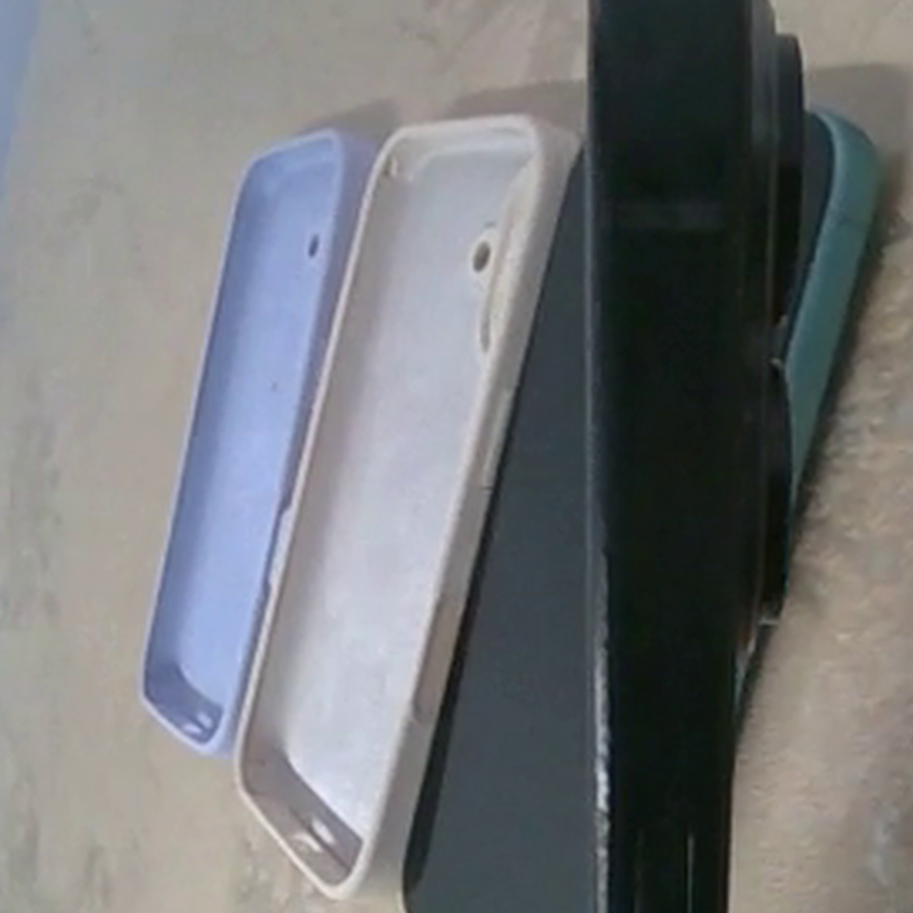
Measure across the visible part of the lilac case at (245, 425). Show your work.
Actual size ~ 15.3 cm
Edge pixels: (172, 731), (316, 131)
Size in the image = sqrt((316 - 172)**2 + (731 - 131)**2) = 617 px
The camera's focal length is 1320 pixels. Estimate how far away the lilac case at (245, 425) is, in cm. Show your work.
Distance = focal length * actual size / size in the image = 1320 * 15.3 / 617 = 32.7 cm
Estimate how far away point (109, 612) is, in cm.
43.5
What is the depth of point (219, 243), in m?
0.390
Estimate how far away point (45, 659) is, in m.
0.489
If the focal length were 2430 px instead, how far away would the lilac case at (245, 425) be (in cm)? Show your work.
Distance = focal length * actual size / size in the image = 2430 * 15.3 / 617 = 60.3 cm
